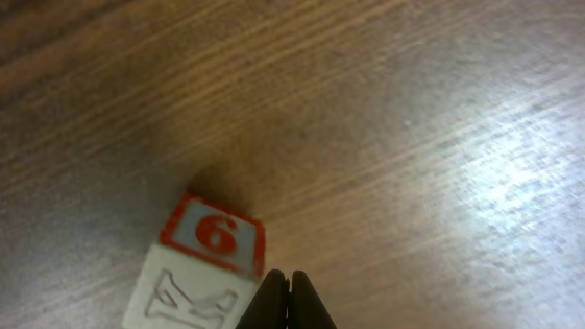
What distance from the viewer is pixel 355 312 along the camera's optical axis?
129 millimetres

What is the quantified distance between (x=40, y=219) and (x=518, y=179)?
161 mm

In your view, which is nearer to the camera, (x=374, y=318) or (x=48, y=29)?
(x=48, y=29)

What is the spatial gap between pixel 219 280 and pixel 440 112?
80 mm

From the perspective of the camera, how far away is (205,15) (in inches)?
3.65

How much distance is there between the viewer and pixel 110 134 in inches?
4.07

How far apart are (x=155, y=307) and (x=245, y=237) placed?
1.21 inches

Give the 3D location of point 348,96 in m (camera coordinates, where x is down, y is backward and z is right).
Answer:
(-0.020, -0.101, 0.017)

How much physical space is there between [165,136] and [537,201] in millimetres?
124

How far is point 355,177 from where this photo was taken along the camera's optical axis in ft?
0.36

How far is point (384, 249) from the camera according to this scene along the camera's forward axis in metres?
0.12

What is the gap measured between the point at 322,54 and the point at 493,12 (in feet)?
0.16

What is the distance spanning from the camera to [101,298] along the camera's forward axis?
12.4 cm

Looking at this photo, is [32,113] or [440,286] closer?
[32,113]

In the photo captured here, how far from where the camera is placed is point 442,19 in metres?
0.10

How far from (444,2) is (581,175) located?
2.90 inches

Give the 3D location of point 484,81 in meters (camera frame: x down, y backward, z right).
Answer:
(-0.024, -0.101, 0.057)

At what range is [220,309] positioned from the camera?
88 millimetres

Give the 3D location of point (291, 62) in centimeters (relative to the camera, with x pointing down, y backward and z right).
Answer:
(-2.9, -9.8, 0.0)

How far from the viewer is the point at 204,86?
0.325 feet

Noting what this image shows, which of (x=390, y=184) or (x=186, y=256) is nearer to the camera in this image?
(x=186, y=256)
